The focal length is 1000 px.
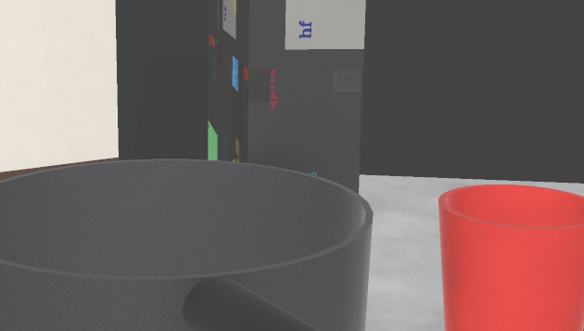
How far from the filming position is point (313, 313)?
1.152ft

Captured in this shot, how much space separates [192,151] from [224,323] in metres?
0.755

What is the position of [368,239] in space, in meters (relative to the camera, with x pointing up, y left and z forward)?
(-0.029, -0.029, 0.384)

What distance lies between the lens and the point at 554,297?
38.2 centimetres

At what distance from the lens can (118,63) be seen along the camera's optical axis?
1.012m

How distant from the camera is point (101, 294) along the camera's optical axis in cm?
32.3

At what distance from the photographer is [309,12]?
47.0 centimetres

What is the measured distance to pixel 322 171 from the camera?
48.9 centimetres

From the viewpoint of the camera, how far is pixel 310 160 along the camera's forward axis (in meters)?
0.487

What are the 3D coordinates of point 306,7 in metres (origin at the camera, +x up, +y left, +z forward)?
(0.074, -0.007, 0.469)

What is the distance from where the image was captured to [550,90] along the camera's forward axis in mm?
983

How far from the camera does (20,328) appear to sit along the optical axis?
13.21 inches

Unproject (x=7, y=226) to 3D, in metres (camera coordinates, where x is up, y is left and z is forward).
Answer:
(-0.027, 0.126, 0.441)
